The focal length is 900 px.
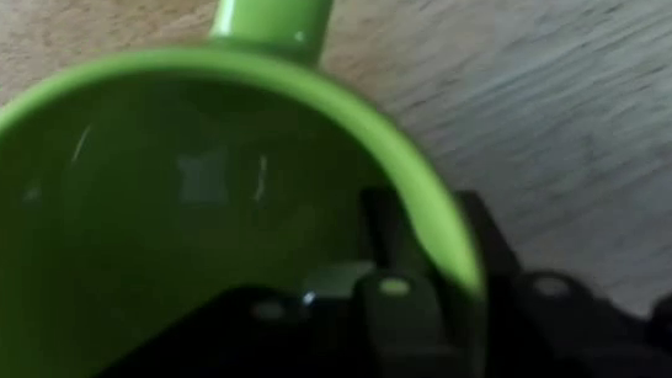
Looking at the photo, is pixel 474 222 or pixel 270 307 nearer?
pixel 270 307

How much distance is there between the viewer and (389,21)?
0.267 meters

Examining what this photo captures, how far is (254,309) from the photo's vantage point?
0.120 m

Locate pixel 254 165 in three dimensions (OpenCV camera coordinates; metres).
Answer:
(-0.019, -0.006, 0.211)

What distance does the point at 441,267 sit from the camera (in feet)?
0.473

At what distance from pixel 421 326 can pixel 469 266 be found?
0.077 feet

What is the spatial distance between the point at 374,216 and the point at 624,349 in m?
0.057

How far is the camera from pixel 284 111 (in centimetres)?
20.8

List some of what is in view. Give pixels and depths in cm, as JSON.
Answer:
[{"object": "cup", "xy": [160, 190], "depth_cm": 20.5}]

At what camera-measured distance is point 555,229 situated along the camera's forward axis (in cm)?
29.1

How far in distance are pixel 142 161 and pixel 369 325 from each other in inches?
3.86

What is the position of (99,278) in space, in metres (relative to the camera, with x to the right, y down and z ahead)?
(-0.054, 0.020, 0.202)

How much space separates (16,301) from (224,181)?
0.190 ft

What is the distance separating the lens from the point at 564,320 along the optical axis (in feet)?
0.405

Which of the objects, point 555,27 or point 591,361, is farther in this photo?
point 555,27

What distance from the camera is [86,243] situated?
0.198 meters

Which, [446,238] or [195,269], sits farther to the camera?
[195,269]

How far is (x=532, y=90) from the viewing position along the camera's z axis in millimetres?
276
